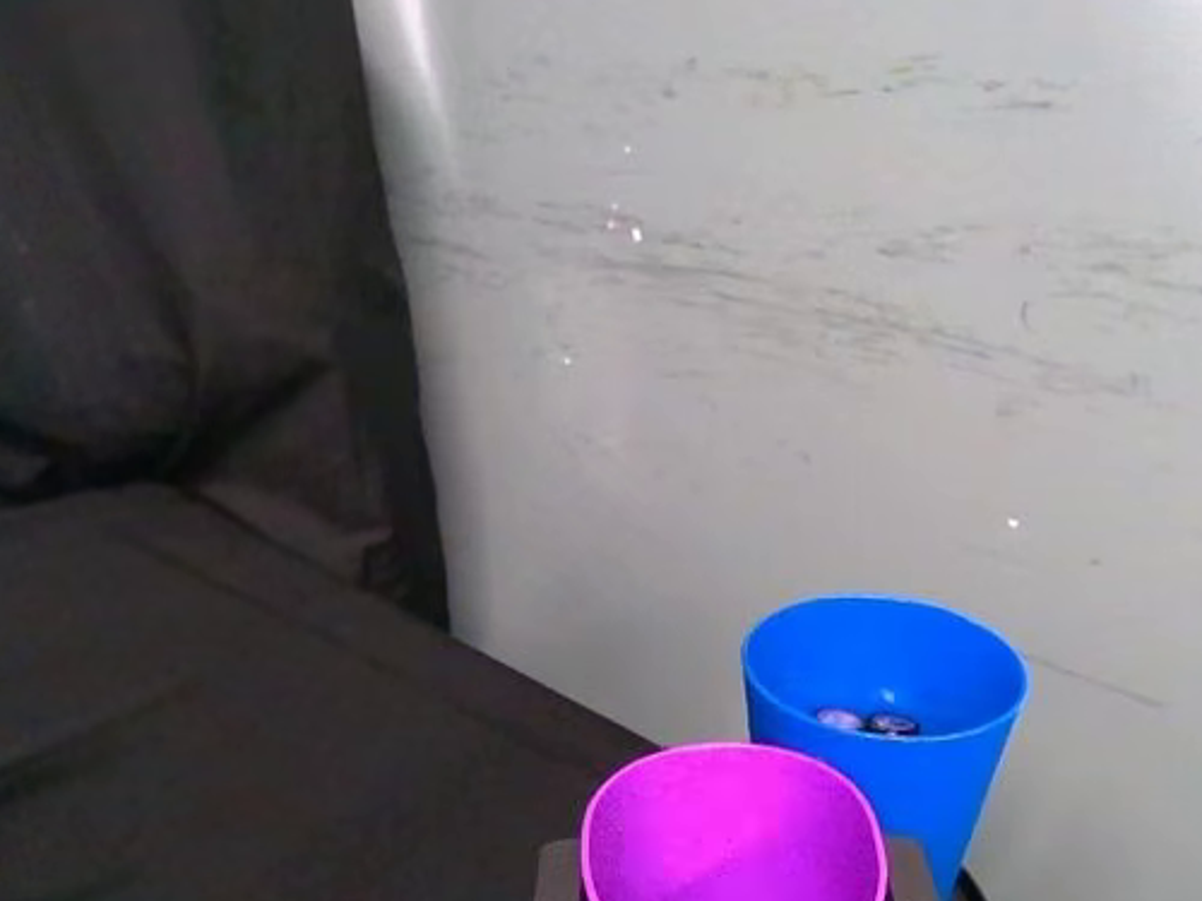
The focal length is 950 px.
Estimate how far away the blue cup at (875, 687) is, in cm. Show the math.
Actual size ≈ 6.4 cm
Edges: (785, 609), (990, 788)
Size in pixels = sqrt((990 - 785)^2 + (788 - 609)^2) = 272 px
Depth = focal length * actual size / size in pixels = 950 * 6.4 / 272 = 22.4 cm
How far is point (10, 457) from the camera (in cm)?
67.3
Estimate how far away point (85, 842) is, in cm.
40.7
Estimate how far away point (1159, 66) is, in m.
0.450
